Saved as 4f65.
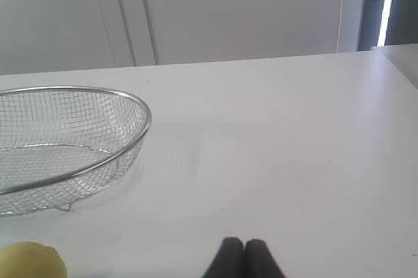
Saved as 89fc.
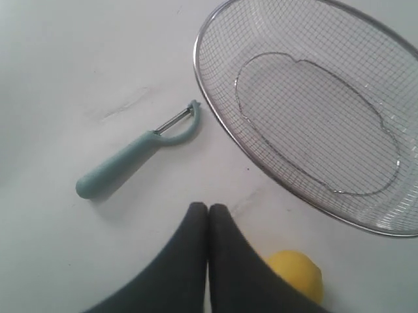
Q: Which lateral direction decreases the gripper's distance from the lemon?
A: right
